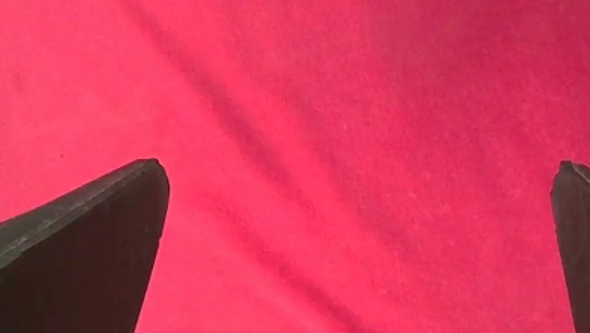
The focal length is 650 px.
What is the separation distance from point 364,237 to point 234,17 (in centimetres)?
9.2

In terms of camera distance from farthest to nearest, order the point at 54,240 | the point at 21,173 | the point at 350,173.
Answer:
the point at 21,173 > the point at 350,173 > the point at 54,240

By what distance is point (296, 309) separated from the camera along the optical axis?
26.1cm

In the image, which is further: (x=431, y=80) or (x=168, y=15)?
(x=168, y=15)

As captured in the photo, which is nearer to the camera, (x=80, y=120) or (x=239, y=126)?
(x=239, y=126)

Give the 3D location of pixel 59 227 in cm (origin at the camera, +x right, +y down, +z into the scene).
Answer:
(-3.7, 0.9, 11.0)

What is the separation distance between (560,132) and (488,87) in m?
0.027

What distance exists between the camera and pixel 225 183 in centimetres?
25.5

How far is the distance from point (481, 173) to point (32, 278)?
0.147 metres

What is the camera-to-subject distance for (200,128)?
251 mm

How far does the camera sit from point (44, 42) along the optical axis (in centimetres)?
27.0

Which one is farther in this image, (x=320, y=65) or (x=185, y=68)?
(x=185, y=68)

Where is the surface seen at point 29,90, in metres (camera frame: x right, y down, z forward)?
(-0.110, -0.033, 0.282)

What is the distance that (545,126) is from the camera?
0.639 feet

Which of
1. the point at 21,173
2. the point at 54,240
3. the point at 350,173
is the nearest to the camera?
the point at 54,240

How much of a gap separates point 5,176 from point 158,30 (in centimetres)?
11.2

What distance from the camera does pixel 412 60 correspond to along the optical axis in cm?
20.6

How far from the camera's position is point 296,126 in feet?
0.765

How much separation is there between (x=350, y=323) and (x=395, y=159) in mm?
70

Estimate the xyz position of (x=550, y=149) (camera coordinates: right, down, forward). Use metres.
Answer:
(0.081, -0.005, 0.197)

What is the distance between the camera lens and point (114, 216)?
0.423ft

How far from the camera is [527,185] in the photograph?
204 mm

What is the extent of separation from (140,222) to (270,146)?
0.104 metres
